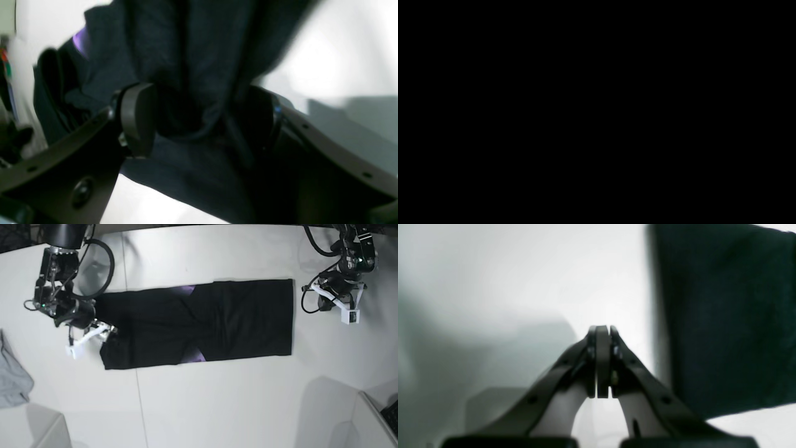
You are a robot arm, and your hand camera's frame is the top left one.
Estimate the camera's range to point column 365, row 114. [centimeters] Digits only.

8.4

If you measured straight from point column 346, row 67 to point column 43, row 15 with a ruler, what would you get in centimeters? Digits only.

42.7

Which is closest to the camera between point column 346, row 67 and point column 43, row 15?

point column 346, row 67

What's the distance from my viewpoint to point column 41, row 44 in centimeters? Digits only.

32.2

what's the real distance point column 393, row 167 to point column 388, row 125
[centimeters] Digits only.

2.1

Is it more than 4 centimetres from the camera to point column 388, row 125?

yes

